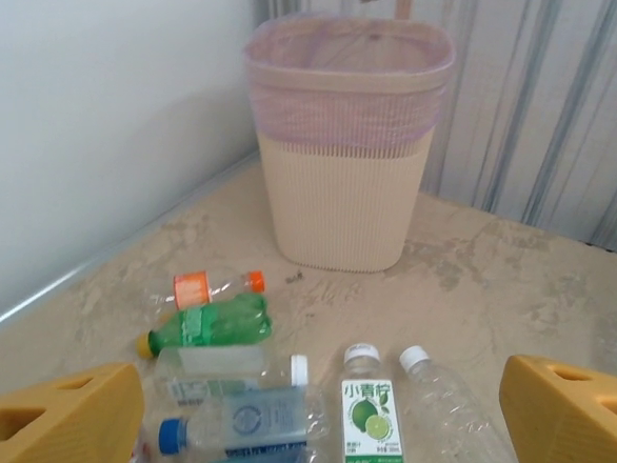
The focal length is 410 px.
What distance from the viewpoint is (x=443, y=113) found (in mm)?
746

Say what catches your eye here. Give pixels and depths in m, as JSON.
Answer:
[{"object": "bin", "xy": [344, 187], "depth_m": 0.503}, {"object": "lime-labelled bottle", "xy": [371, 415], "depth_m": 0.404}, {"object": "green bottle", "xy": [207, 329], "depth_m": 0.477}]

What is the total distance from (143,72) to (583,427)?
76.5 centimetres

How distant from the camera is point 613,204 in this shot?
0.66 m

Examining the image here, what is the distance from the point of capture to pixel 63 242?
2.241 ft

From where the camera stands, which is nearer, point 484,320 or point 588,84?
point 484,320

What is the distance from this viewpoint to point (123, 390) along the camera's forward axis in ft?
0.29

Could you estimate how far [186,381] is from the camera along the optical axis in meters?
0.42

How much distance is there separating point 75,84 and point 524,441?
70.6 centimetres

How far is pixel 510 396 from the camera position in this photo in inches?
3.52

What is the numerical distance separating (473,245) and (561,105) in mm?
258

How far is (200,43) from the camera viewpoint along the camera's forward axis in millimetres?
763

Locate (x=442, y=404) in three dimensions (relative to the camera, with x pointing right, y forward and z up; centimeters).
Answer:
(13.3, 40.5, -17.2)

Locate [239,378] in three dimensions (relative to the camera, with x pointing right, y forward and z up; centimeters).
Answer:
(-7.0, 42.0, -15.0)

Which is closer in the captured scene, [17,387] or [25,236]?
[17,387]

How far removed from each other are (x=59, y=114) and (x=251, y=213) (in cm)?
32.9

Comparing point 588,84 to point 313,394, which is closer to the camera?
point 313,394

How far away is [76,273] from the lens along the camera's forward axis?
2.087 feet
